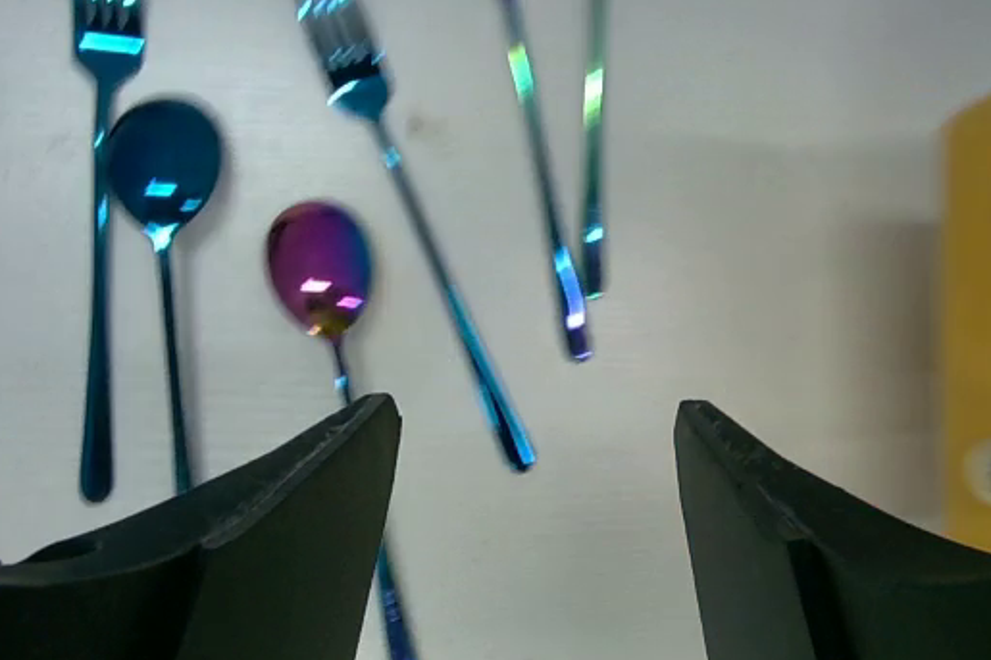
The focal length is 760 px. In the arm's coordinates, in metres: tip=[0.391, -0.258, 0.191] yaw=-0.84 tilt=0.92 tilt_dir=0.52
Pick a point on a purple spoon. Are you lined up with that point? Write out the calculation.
Purple spoon: at (316, 243)
Going straight down, the gripper lands at: (445, 373)
Gap right in the picture ≈ -0.050 m
Gap up in the picture ≈ 0.050 m
Picture right, in the arm's axes = (cos(yaw), sin(yaw)) = (cos(-0.84), sin(-0.84)) = (0.667, -0.745)
Picture up, in the arm's axes = (-sin(yaw), cos(yaw)) = (0.745, 0.667)
Move = gap right · picture right + gap up · picture up = -0.050 · (0.667, -0.745) + 0.050 · (0.745, 0.667) = (0.004, 0.071) m
New position = tip + move = (0.391, -0.258) + (0.004, 0.071) = (0.395, -0.187) m
Length of the move = √(0.004² + 0.071²) = 0.071 m
Lined up (within 0.02 m)? 0.071 ≥ 0.02, so no
